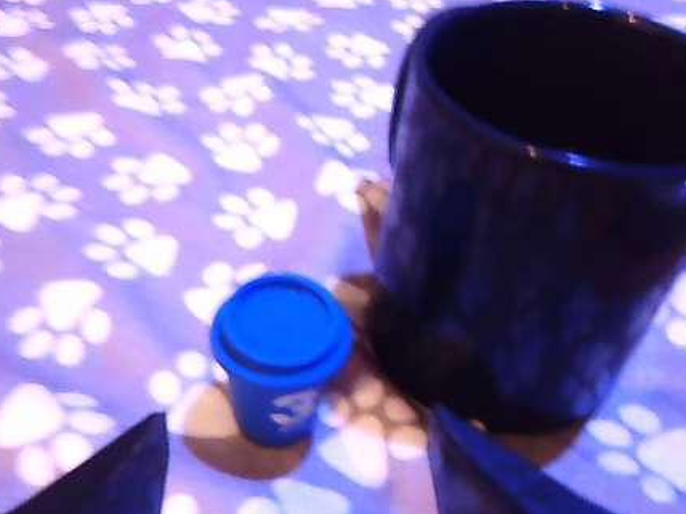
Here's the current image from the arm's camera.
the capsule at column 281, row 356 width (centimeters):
3
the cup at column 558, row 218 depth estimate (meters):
0.16
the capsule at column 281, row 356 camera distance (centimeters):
17
